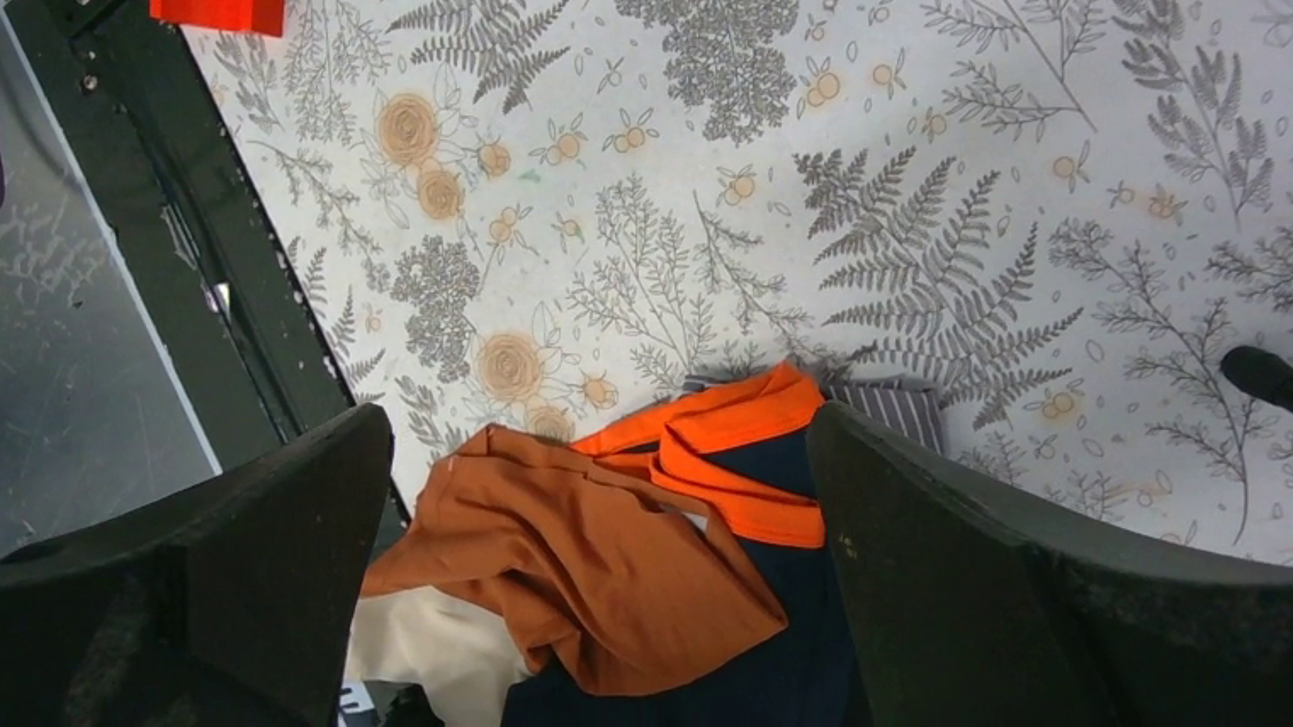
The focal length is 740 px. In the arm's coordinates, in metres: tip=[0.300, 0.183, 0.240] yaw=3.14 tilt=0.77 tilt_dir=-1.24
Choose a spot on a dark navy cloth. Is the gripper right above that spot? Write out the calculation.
Dark navy cloth: at (784, 685)
Where the gripper would land: (750, 293)
Error right in the picture ≈ 0.026 m
Error up in the picture ≈ -0.176 m
Picture right, in the arm's axes = (cos(yaw), sin(yaw)) = (cos(3.14), sin(3.14)) = (-1.000, 0.002)
Picture up, in the arm's axes = (-sin(yaw), cos(yaw)) = (-0.002, -1.000)
Move = error right · picture right + error up · picture up = 0.026 · (-1.000, 0.002) + (-0.176) · (-0.002, -1.000) = (-0.026, 0.176) m
New position = tip + move = (0.300, 0.183) + (-0.026, 0.176) = (0.274, 0.359) m
Distance to move = √((-0.026)² + 0.176²) = 0.178 m
Lined up (within 0.02 m)? 0.178 ≥ 0.02, so no
